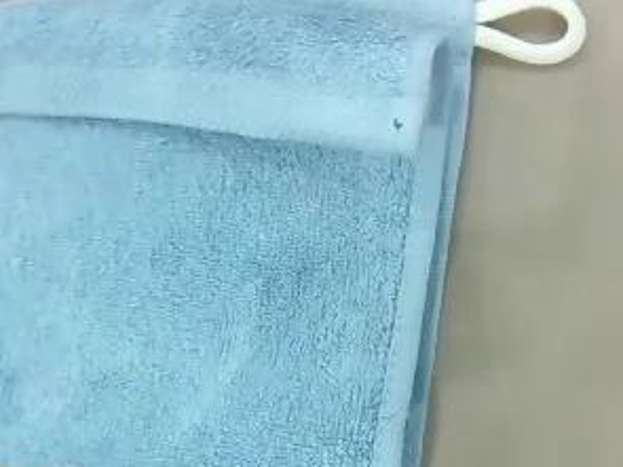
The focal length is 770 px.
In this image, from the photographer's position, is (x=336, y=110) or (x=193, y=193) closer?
(x=336, y=110)

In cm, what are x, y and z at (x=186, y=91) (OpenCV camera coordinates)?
(-3.5, -4.1, 21.6)

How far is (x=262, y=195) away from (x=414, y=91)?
61mm

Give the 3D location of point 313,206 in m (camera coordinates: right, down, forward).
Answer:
(0.001, -0.008, 0.218)

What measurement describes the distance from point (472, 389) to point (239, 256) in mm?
77

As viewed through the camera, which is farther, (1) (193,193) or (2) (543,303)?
(1) (193,193)

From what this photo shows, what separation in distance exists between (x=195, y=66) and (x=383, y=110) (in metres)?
0.060

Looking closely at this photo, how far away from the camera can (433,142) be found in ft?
0.686

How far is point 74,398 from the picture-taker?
0.233 m

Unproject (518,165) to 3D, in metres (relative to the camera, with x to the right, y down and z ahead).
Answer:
(0.057, -0.019, 0.204)

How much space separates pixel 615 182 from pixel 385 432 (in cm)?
9.2

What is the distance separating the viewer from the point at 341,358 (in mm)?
208

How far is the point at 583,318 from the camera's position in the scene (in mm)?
198

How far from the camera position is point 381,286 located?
209mm

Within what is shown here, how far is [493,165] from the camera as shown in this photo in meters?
0.206

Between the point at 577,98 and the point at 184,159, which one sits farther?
the point at 184,159

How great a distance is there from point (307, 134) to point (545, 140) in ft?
0.214

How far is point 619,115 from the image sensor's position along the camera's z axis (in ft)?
0.649

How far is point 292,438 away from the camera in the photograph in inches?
8.15

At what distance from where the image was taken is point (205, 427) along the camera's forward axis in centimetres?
21.8

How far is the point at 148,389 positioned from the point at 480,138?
0.123m
